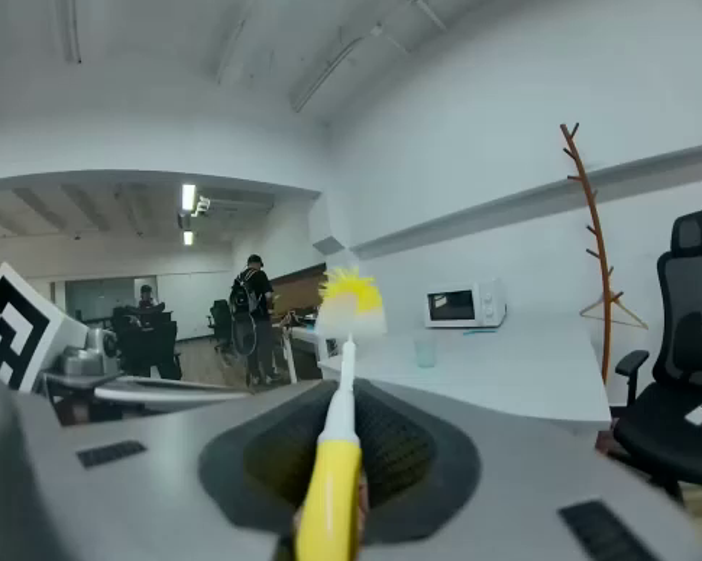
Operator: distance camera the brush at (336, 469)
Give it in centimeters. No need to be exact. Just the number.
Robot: 7
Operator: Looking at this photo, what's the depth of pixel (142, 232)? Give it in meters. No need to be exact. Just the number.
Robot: 4.09
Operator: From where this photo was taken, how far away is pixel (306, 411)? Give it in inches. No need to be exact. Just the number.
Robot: 3
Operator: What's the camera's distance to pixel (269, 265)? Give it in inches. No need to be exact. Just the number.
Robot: 153
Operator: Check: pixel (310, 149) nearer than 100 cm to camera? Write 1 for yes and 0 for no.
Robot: 0
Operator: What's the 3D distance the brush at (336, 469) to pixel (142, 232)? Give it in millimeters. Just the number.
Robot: 6714
